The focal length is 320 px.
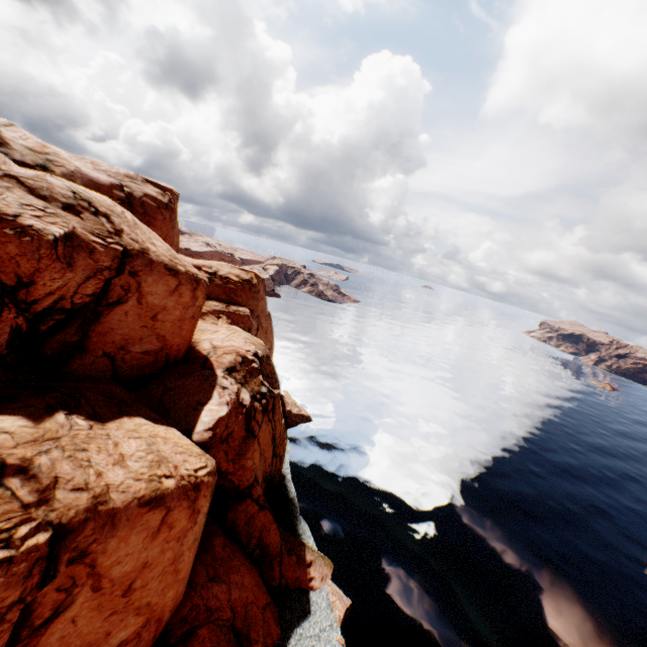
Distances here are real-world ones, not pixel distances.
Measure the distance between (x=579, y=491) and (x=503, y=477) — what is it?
13.1m

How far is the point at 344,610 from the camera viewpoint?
25.5m

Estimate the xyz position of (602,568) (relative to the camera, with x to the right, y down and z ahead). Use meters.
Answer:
(31.61, 27.83, 36.72)

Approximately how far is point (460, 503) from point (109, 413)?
4152cm

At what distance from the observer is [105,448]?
15164 mm

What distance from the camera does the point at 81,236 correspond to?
18688 mm

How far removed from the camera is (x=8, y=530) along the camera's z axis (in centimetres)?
1090

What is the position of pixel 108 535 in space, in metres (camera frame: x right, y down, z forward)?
(-8.91, 8.79, 13.42)

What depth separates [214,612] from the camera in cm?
1889

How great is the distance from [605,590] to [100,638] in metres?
46.3

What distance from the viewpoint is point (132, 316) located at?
22.8 metres

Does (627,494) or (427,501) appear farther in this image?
(627,494)

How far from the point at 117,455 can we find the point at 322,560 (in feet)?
72.7

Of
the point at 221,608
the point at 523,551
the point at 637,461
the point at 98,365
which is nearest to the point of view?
the point at 221,608

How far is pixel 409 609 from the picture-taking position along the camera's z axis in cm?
2722

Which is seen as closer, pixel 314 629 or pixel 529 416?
pixel 314 629

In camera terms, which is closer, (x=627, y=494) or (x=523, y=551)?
(x=523, y=551)

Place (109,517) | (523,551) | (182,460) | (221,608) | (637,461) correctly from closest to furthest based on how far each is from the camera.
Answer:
(109,517)
(182,460)
(221,608)
(523,551)
(637,461)

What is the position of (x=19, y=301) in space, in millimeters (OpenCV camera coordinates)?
(-15539, -1112, 16547)

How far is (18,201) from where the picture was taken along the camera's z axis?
1697 centimetres

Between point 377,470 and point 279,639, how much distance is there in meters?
23.9

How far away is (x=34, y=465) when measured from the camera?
40.7 ft

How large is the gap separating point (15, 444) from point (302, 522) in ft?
89.0
